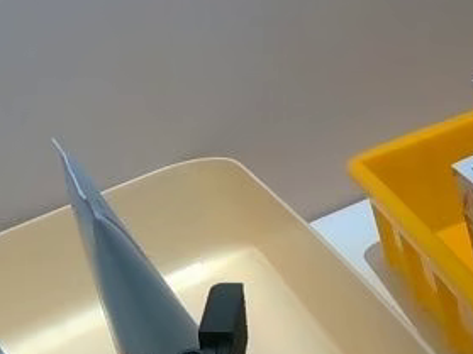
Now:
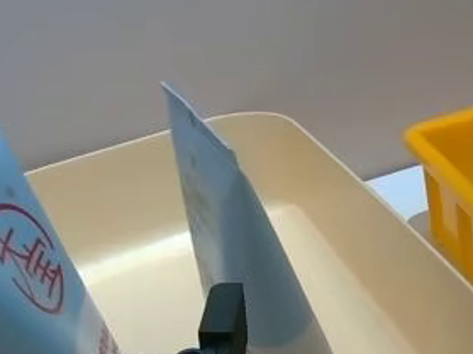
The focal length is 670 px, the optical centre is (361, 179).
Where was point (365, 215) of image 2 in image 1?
[306, 251]
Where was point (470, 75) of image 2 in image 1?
[419, 100]
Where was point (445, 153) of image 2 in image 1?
[387, 181]
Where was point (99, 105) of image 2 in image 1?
[46, 169]
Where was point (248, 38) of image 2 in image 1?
[189, 87]
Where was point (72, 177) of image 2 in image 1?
[25, 242]
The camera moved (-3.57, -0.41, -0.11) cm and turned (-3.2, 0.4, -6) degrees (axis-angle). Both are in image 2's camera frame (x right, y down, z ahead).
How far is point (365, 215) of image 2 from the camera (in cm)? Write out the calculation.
Match in image 1: (306, 251)
Lens distortion: small
With the camera's turn undone = (306, 251) rotated by (3.2, -0.4, 6) degrees = (296, 207)
Disparity in x = 296 - 365 = -69 px
Pixels from centre = 296 - 361 = -65 px
Depth = (focal length * move right - pixels from centre * move ahead) / disparity = (670 * (-3.57) - (-65) * (-0.11)) / (-69) = (-2391.9 - 7.15) / (-69) = -2399.05 / (-69) = 34.8 cm
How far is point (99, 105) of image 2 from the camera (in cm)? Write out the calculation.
Match in image 1: (46, 169)
Lens distortion: small
With the camera's turn undone = (46, 169) rotated by (3.2, -0.4, 6) degrees = (44, 98)
Disparity in x = 44 - 99 = -55 px
Pixels from centre = 44 - 361 = -317 px
Depth = (focal length * move right - pixels from centre * move ahead) / disparity = (670 * (-3.57) - (-317) * (-0.11)) / (-55) = (-2391.9 - 34.87) / (-55) = -2426.77 / (-55) = 44.1 cm
